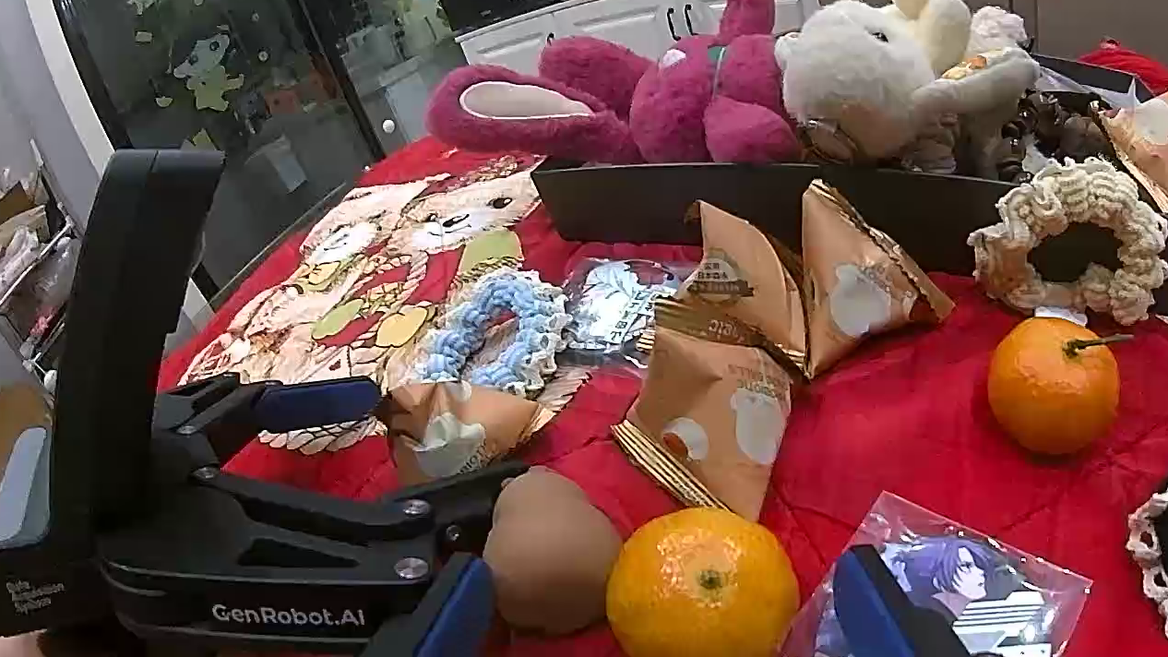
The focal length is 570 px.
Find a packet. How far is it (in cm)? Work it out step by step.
Location: (706, 424)
Edge pixels: (676, 497), (738, 322)
Size in pixels = √((738 − 676)² + (497 − 322)²) = 186 px
Actual size ≈ 5.0 cm
Distance from the camera = focal length × actual size ÷ size in pixels = 570 × 5.0 ÷ 186 = 15.3 cm
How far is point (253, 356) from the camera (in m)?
0.29
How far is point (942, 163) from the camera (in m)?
0.18
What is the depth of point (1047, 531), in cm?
11.6
